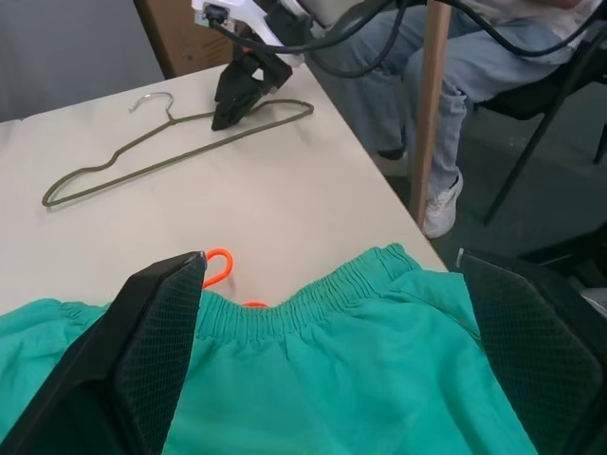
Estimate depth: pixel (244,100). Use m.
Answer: 0.383 m
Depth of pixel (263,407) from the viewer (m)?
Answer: 0.175 m
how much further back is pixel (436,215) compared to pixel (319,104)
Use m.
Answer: 0.775 m
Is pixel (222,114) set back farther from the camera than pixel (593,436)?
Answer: yes
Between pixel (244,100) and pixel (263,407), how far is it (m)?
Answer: 0.302 m
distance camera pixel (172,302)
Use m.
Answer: 0.079 m
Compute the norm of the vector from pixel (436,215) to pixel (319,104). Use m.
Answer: 0.879 m
